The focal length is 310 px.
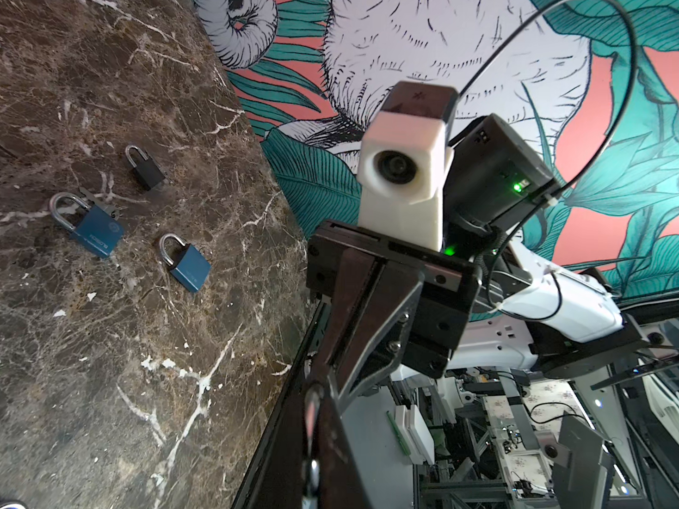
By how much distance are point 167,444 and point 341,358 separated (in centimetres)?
25.6

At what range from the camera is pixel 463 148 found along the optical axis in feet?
0.738

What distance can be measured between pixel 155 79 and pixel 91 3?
101 millimetres

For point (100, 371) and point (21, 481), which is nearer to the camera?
point (21, 481)

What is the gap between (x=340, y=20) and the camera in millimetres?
603

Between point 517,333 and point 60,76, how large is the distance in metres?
0.613

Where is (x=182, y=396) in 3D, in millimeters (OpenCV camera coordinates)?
(-166, 139, 321)

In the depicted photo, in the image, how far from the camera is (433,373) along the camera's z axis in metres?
0.201

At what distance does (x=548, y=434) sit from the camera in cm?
79.7

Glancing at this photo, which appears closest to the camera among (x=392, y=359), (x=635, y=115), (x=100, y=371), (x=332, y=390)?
(x=332, y=390)

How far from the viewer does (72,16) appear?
315mm

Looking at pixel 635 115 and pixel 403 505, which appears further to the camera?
pixel 403 505

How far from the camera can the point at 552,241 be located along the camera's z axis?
701 mm

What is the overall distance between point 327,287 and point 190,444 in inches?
9.42

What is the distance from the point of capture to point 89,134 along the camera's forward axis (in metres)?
0.298

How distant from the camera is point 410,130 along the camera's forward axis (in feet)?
0.430

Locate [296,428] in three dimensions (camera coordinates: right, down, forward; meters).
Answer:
(-0.011, 0.041, 0.080)

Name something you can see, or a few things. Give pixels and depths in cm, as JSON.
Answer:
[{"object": "black padlock", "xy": [147, 172], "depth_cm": 34.3}]
